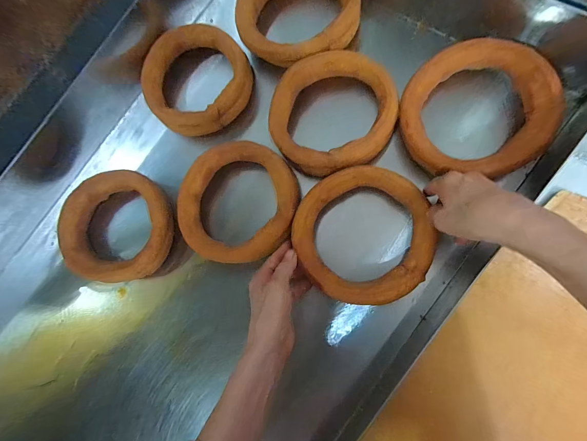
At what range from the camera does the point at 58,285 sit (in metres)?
0.668

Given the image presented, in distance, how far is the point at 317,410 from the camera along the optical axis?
1.405 feet

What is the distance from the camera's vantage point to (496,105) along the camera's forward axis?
17.56 inches

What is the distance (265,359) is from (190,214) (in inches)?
9.58

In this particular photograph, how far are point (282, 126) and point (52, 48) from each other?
37.3 centimetres

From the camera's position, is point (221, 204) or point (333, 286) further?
point (221, 204)

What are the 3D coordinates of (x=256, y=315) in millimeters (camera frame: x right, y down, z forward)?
(-40, 102, 318)

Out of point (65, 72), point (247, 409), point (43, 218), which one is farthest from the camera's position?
point (43, 218)

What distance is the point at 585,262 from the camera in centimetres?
21.7

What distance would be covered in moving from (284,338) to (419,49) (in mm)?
475

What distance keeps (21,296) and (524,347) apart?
1051mm

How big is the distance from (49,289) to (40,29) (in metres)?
0.498

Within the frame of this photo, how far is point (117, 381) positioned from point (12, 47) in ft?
2.457

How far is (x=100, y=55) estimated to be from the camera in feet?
1.654

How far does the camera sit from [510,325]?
1.444ft

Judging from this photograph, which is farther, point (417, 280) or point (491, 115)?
point (491, 115)

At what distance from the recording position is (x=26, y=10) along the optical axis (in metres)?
0.420

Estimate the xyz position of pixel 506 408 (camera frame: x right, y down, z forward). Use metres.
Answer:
(0.307, 0.271, 0.429)

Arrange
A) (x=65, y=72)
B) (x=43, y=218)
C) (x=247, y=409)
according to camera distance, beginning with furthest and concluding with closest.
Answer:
(x=43, y=218) > (x=65, y=72) > (x=247, y=409)

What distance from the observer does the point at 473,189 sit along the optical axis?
0.281 metres

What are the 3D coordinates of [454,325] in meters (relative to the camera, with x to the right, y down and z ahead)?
(0.244, 0.158, 0.452)

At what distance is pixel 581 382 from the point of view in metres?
0.425

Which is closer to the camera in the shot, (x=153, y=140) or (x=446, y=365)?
(x=446, y=365)
